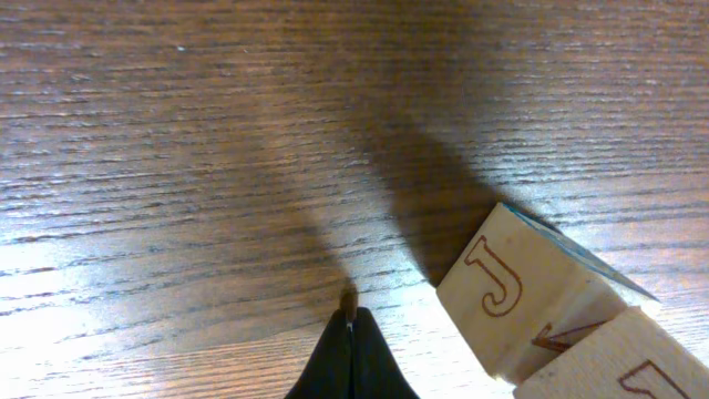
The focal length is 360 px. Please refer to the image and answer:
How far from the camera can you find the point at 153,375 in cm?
9.2

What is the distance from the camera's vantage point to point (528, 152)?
88mm

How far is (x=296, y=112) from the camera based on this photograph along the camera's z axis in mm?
73

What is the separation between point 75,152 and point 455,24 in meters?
0.078

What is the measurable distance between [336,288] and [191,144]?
49mm

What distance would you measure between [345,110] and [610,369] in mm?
69

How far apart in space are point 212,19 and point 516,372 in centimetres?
9.1

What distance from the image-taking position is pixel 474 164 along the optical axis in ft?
0.284

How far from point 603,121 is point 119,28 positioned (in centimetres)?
10.7

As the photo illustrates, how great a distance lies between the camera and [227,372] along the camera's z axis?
0.318 ft

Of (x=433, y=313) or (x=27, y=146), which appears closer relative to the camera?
(x=27, y=146)

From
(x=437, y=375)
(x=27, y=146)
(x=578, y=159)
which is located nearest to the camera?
(x=27, y=146)

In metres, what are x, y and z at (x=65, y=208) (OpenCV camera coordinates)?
(-0.057, 0.002, 0.071)

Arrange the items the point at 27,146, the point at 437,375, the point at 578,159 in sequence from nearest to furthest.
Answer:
the point at 27,146, the point at 578,159, the point at 437,375

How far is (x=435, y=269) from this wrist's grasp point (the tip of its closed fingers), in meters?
0.027

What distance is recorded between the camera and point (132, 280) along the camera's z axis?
0.080 meters

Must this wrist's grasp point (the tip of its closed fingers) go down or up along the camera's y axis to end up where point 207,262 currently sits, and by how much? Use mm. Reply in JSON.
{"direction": "up", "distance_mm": 20}

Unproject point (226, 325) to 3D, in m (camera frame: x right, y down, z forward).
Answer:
(-0.033, 0.031, 0.090)

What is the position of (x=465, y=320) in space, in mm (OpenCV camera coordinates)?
(27, 29, 87)

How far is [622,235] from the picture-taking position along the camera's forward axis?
0.355ft

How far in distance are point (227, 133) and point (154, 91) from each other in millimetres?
15

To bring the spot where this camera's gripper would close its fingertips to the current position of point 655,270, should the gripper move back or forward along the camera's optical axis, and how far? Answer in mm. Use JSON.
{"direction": "forward", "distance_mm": 24}

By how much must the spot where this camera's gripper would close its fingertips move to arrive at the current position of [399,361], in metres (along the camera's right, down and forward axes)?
(0.014, 0.016, 0.015)

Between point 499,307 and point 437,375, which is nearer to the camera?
point 499,307

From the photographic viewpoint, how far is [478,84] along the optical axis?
3.09 inches

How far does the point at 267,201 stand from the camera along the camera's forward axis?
7.9cm
